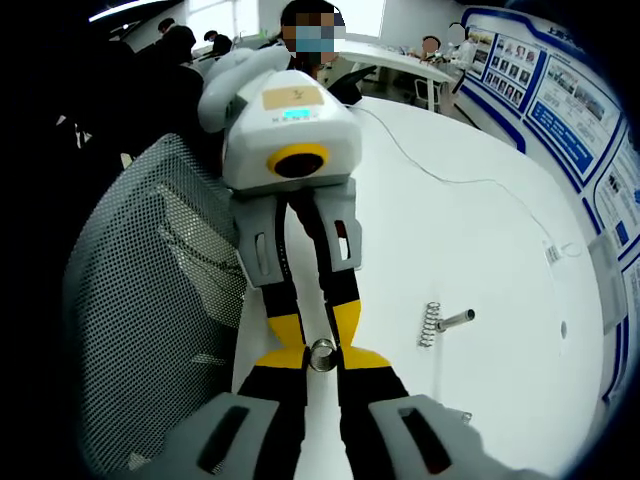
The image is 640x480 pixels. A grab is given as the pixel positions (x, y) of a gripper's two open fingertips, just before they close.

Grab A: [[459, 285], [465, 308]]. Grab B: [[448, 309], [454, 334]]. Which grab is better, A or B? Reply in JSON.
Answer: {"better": "B", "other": "misses"}

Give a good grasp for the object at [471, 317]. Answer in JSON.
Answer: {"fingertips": [[453, 334], [454, 309]]}

